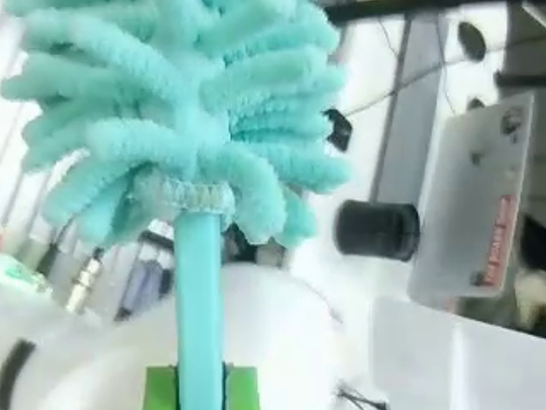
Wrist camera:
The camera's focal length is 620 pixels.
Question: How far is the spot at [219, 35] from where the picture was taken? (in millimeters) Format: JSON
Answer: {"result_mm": 119}

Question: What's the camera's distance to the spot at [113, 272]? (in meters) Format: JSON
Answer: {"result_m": 0.688}

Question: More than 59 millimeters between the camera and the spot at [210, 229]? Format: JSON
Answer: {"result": true}

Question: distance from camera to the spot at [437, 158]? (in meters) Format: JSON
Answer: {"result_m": 1.069}

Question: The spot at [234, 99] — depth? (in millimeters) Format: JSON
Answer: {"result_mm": 120}

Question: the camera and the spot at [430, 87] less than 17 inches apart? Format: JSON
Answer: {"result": false}

